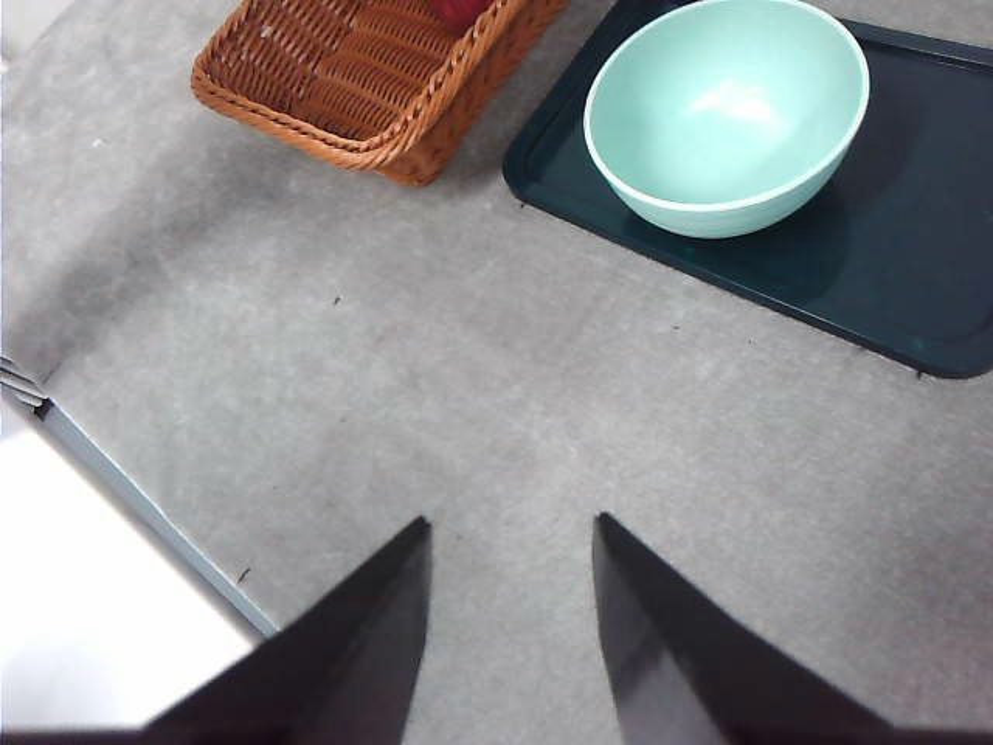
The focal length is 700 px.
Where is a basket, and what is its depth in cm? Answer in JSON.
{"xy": [363, 84], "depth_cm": 46.7}
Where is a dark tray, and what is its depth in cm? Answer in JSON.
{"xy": [880, 264], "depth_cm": 31.4}
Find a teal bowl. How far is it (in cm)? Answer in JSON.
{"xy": [725, 112], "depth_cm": 36.5}
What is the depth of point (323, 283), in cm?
42.0
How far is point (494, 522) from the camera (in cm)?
32.5
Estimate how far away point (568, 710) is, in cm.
28.5
